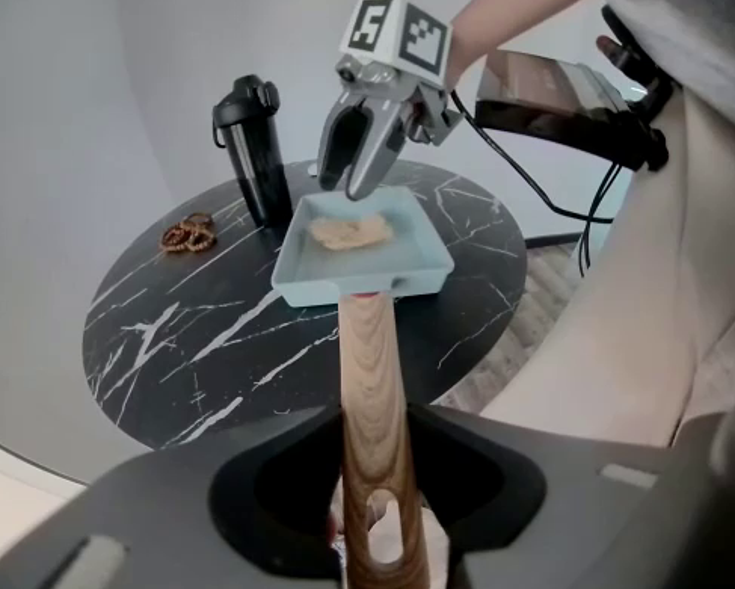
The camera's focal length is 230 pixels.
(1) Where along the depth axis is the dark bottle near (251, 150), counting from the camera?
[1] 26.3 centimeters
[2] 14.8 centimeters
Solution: [1] 26.3 centimeters
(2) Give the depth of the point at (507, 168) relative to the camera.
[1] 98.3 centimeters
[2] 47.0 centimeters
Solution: [1] 98.3 centimeters
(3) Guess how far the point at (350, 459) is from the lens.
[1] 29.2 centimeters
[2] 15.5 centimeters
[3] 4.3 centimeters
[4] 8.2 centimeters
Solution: [4] 8.2 centimeters
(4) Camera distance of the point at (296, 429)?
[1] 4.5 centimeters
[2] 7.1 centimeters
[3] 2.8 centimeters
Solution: [2] 7.1 centimeters
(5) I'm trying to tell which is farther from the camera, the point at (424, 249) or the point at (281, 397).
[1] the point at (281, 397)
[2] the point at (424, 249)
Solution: [2] the point at (424, 249)
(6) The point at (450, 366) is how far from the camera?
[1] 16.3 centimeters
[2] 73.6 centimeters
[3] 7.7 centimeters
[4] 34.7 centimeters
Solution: [1] 16.3 centimeters
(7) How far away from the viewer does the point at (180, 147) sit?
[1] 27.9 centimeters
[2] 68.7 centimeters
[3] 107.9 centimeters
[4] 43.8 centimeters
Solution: [2] 68.7 centimeters
